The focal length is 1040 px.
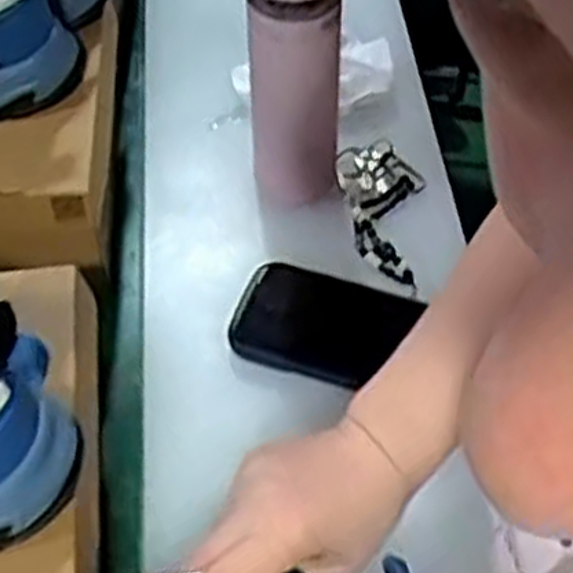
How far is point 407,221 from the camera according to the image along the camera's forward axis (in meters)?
0.786

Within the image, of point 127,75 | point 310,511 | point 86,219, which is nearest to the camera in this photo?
point 310,511

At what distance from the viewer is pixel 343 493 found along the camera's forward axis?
51.0cm

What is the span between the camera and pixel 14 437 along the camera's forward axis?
0.511 m

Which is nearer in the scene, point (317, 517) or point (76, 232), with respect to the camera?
point (317, 517)

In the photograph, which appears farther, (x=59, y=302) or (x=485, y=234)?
(x=59, y=302)

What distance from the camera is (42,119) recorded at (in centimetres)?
75.7

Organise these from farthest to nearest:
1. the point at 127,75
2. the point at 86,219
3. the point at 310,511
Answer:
the point at 127,75
the point at 86,219
the point at 310,511

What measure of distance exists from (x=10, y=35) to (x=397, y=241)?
0.314 metres

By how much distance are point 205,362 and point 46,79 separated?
0.792 ft

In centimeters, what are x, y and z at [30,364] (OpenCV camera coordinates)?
(-11.8, 3.6, 49.0)

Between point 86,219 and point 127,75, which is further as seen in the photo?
point 127,75

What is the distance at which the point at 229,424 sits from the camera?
0.680 meters

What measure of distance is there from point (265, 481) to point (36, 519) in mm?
125

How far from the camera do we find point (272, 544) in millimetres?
495

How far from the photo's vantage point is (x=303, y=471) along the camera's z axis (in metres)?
0.513

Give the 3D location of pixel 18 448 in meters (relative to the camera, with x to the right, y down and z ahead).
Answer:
(-0.129, 0.078, 0.515)

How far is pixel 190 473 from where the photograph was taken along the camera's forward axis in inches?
26.14

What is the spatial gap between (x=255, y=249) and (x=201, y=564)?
319mm

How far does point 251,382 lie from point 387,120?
26.8 centimetres

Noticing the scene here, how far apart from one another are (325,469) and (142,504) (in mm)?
199

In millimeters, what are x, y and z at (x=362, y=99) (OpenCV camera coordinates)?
(64, -155, 854)

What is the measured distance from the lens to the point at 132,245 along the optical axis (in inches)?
33.55
